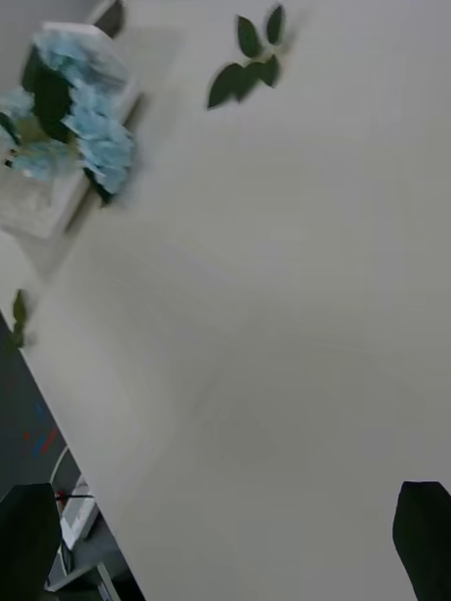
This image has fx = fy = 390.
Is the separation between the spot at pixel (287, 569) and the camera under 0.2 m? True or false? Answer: false
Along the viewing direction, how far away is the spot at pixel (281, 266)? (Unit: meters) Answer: approx. 0.422 m
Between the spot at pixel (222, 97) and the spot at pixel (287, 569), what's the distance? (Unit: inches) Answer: approx. 22.7 in
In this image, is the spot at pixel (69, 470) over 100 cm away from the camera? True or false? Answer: true
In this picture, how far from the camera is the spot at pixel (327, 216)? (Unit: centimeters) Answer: approx. 40.4 cm
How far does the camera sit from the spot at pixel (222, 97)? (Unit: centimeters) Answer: approx. 55.1 cm
